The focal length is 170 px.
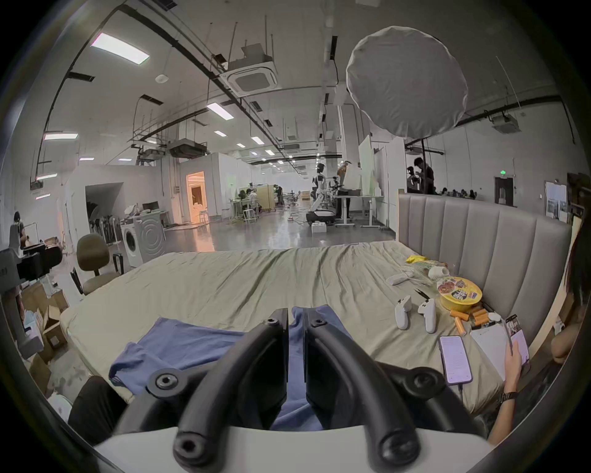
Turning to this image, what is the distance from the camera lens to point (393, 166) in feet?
9.018

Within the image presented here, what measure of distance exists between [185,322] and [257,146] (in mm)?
8279

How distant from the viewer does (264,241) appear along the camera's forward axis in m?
3.502

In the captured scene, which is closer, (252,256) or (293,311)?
(293,311)

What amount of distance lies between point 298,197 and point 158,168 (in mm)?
6579

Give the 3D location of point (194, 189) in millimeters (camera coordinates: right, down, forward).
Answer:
(-4569, -2154, 6897)

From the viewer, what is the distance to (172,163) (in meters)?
6.109

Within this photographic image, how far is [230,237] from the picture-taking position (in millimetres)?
4050

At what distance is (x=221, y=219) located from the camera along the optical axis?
6.857 m

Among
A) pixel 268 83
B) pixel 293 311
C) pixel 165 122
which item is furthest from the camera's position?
pixel 165 122

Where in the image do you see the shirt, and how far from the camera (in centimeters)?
(191, 346), 37.9 centimeters

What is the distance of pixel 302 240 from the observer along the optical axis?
10.771 feet

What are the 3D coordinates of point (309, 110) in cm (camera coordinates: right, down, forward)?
(61.7, -554.2, 638.7)

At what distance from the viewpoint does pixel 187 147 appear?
5432 mm

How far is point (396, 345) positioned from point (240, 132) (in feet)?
28.129

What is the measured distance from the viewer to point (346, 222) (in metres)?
4.014

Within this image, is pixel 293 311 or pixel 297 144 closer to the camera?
pixel 293 311

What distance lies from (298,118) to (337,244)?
22.709 ft
